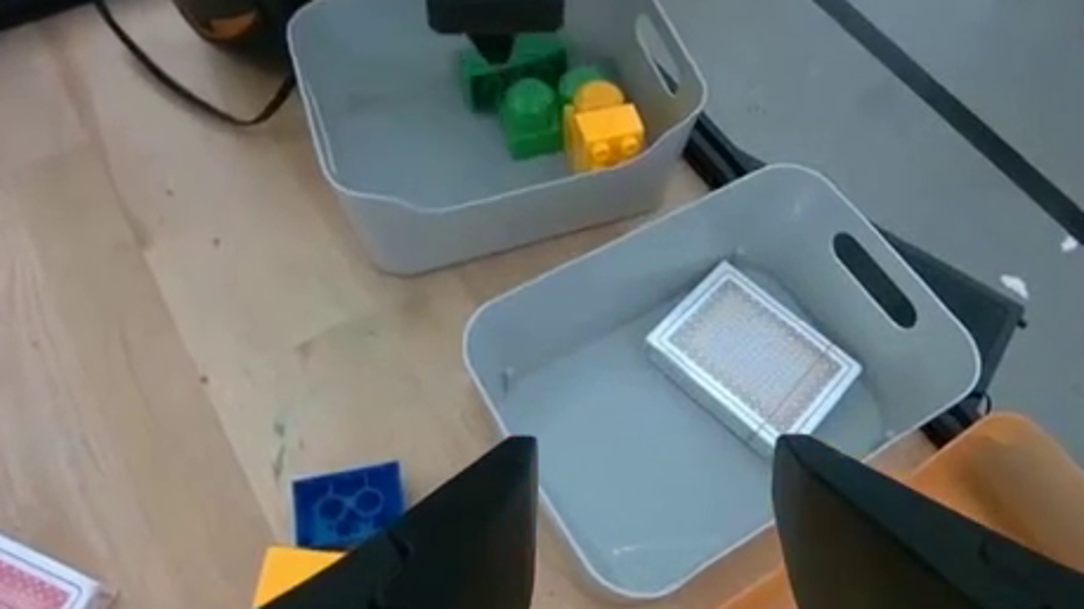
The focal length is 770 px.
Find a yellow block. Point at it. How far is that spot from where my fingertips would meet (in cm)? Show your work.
Where the fingertips would meet: at (654, 465), depth ≈ 10.9 cm
Yellow block: at (605, 128), depth ≈ 39.0 cm
Forward = object depth - fingertip depth = 39.0 - 10.9 = 28.1 cm
Right of the fingertips ≈ 0.3 cm
Down from the fingertips ≈ -12.4 cm
Total distance = sqrt(forward^2 + right^2 + down^2) = sqrt(28.1^2 + 0.3^2 + (-12.4)^2) = 30.7 cm
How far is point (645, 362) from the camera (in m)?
0.399
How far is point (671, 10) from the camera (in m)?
1.765
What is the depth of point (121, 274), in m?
0.409
